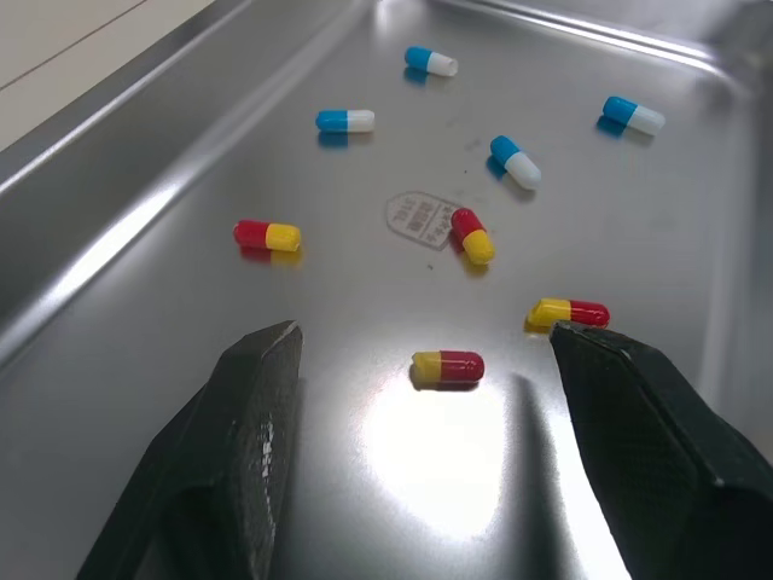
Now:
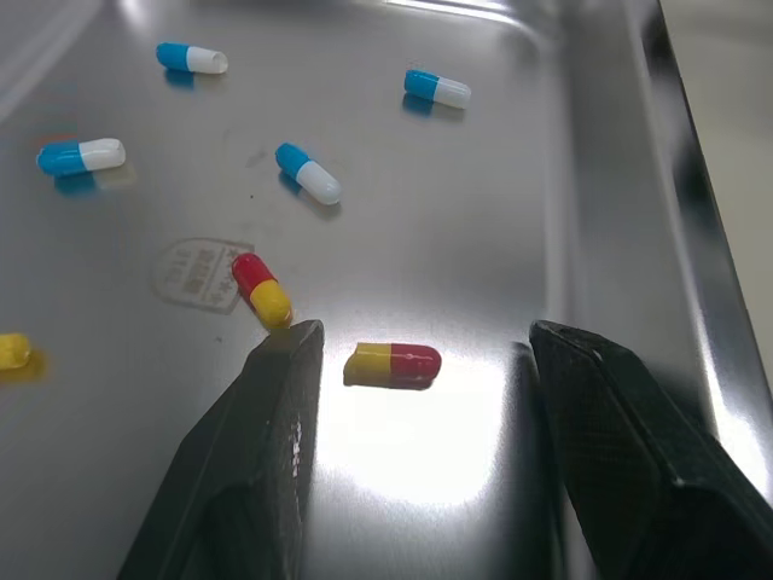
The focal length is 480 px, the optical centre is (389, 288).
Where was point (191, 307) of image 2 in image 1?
[412, 240]
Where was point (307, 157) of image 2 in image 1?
[517, 149]
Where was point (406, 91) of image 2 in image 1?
[603, 113]
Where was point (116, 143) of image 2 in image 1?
[371, 114]
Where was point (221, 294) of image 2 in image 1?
[435, 236]
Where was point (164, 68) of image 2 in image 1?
[407, 66]
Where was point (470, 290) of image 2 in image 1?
[639, 277]
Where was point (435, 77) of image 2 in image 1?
[634, 105]
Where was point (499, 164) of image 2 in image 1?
[680, 186]
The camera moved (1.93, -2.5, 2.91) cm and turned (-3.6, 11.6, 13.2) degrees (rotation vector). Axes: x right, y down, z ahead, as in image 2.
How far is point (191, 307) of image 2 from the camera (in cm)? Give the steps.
Match in image 1: (412, 240)
Lens distortion: small
With the camera's turn undone = (412, 240) rotated by (3.6, -11.6, -13.2) degrees = (299, 216)
Disparity in x = 299 − 191 = 108 px
Pixels from centre = 299 − 389 = -90 px
Depth = (focal length × move right − pixels from centre × move ahead) / disparity = (480 × 1.93 − (-90) × 2.91) / 108 = (926.4 − (-261.9)) / 108 = 1188.3 / 108 = 11.0 cm
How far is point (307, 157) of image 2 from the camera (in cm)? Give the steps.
Match in image 1: (517, 149)
Lens distortion: small
With the camera's turn undone = (517, 149) rotated by (3.6, -11.6, -13.2) degrees = (381, 105)
Disparity in x = 381 − 307 = 74 px
Pixels from centre = 381 − 389 = -8 px
Depth = (focal length × move right − pixels from centre × move ahead) / disparity = (480 × 1.93 − (-8) × 2.91) / 74 = (926.4 − (-23.28)) / 74 = 949.68 / 74 = 12.8 cm
